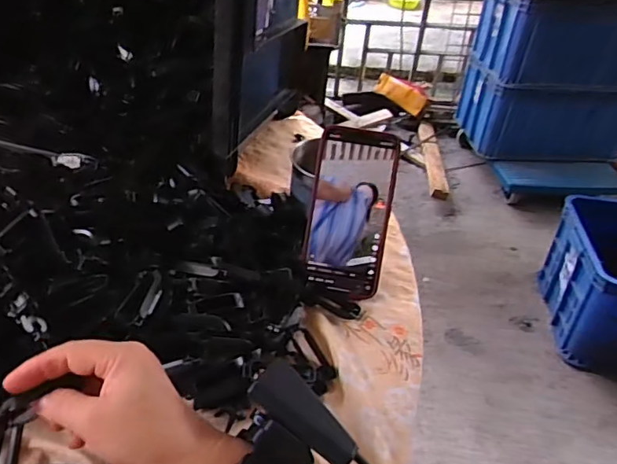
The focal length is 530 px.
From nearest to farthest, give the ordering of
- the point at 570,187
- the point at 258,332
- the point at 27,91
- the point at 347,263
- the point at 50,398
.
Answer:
the point at 50,398, the point at 258,332, the point at 347,263, the point at 27,91, the point at 570,187

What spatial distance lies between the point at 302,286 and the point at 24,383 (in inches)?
9.91

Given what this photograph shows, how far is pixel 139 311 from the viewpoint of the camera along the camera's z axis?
414 millimetres

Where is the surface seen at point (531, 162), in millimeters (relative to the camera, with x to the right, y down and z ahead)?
(896, -280, 2153)

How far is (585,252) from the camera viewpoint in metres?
1.553

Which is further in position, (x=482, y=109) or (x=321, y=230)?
(x=482, y=109)

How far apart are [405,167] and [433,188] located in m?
0.337

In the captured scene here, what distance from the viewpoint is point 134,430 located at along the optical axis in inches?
11.42

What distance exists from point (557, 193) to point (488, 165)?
393 millimetres

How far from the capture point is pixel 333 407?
42.5 centimetres

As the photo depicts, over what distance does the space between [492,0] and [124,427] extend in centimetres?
223.1

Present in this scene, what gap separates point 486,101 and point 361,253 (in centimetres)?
186.4

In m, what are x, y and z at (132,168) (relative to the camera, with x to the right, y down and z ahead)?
(-0.180, -0.065, 0.532)

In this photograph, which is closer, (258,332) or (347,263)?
(258,332)

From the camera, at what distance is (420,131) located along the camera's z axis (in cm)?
274.2

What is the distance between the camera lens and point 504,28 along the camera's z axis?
1991mm

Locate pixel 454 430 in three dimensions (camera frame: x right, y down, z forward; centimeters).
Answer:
(36.9, 50.3, 135.8)

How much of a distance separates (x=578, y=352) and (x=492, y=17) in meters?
1.300

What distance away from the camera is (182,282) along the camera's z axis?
45.0 cm

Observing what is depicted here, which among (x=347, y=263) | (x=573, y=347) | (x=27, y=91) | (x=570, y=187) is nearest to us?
(x=347, y=263)

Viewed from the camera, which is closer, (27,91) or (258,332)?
(258,332)

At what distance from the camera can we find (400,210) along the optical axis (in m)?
2.134

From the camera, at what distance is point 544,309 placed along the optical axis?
1.830 meters
